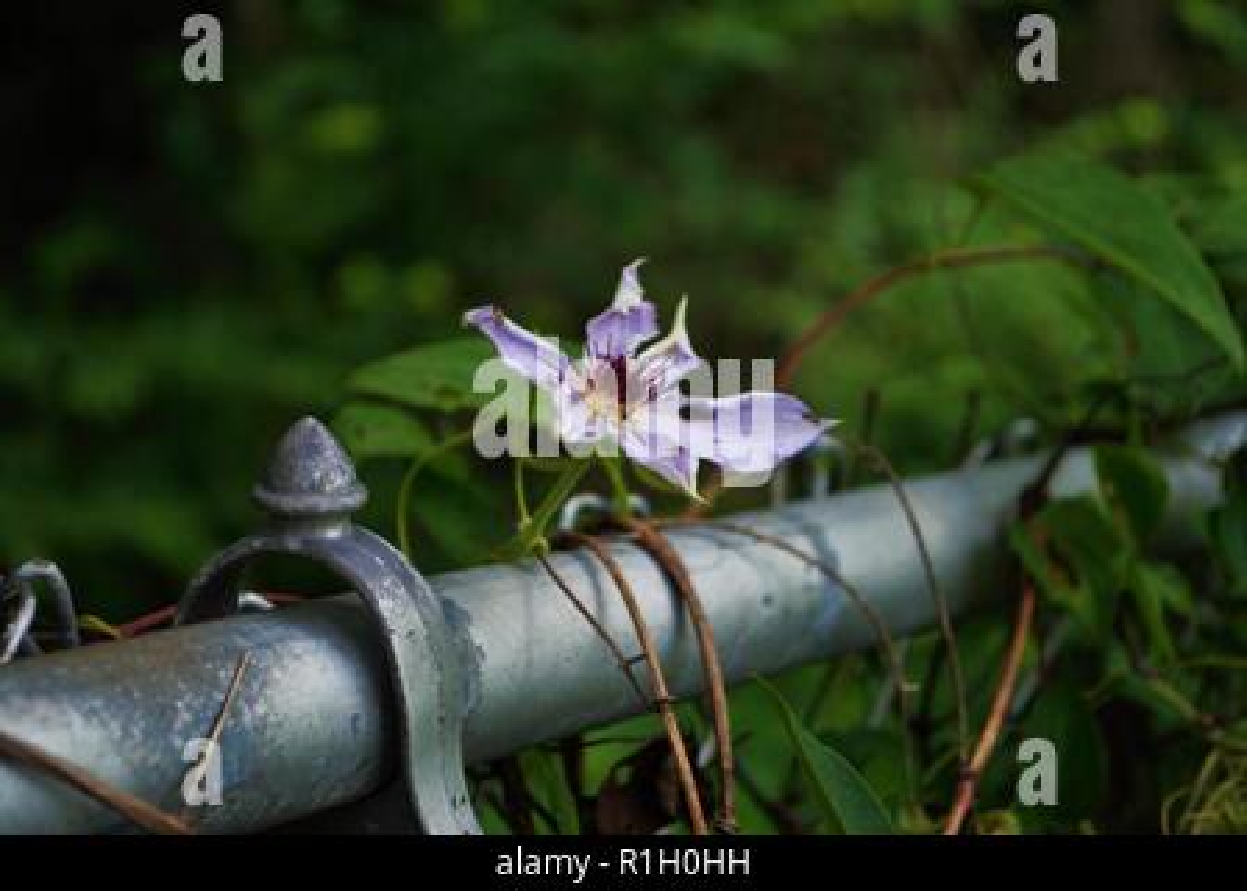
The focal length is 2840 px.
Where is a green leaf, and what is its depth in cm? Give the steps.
Pixel: (833, 778)
Endpoints: (758, 680), (878, 833)
Span in pixels = sqrt((878 - 758)^2 + (833 - 680)^2) = 194 px
Physical span ≈ 4.4 cm
Depth = focal length * physical span / span in pixels = 2840 * 4.4 / 194 = 64.4 cm
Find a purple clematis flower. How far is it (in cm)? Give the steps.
Pixel: (649, 393)
Endpoints: (466, 316), (797, 452)
Span in pixels = sqrt((797 - 466)^2 + (452 - 316)^2) = 358 px
Physical span ≈ 8.2 cm
Depth = focal length * physical span / span in pixels = 2840 * 8.2 / 358 = 65.1 cm
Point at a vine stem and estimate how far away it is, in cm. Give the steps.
Pixel: (894, 279)
Endpoints: (780, 360), (1064, 249)
Span in pixels = sqrt((1064 - 780)^2 + (360 - 249)^2) = 305 px
Physical span ≈ 9.4 cm
Depth = focal length * physical span / span in pixels = 2840 * 9.4 / 305 = 87.5 cm
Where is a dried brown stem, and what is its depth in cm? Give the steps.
Pixel: (708, 661)
Endpoints: (658, 530), (733, 831)
Span in pixels = sqrt((733 - 658)^2 + (831 - 530)^2) = 310 px
Physical span ≈ 7.5 cm
Depth = focal length * physical span / span in pixels = 2840 * 7.5 / 310 = 68.7 cm
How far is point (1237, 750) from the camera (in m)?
0.80
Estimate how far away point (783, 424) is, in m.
0.65
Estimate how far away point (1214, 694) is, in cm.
89.3
